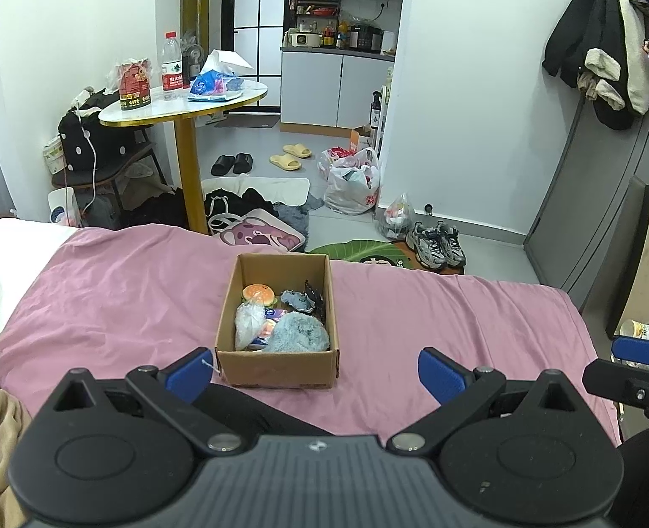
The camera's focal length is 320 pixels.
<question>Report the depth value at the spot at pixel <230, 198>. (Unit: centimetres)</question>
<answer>Roughly 139.5 cm.</answer>
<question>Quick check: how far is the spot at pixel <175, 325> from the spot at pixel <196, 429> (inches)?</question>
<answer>Roughly 19.1 in.</answer>
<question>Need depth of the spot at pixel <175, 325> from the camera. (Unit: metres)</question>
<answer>Roughly 0.489 m.</answer>
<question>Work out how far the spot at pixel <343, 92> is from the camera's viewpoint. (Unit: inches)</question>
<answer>Roughly 88.6 in.</answer>
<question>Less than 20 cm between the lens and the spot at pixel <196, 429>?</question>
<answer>Yes.</answer>
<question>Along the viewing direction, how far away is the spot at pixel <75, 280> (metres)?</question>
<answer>Roughly 0.532 m.</answer>
